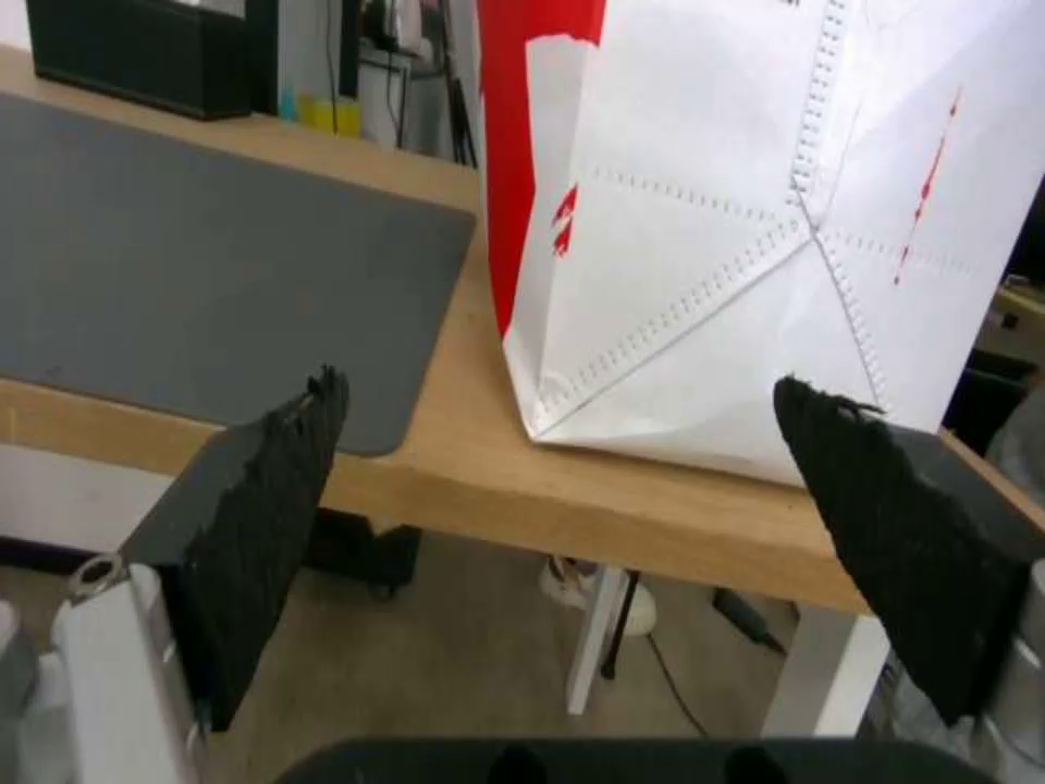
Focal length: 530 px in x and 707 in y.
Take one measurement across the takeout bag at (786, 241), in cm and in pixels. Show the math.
Physical span ~ 23.7 cm
Opposite edges: (488, 241), (1013, 241)
Apparent span = 1013 - 488 = 525 px
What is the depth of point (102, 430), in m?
0.21
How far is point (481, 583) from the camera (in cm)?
126.3
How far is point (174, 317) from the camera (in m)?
0.27
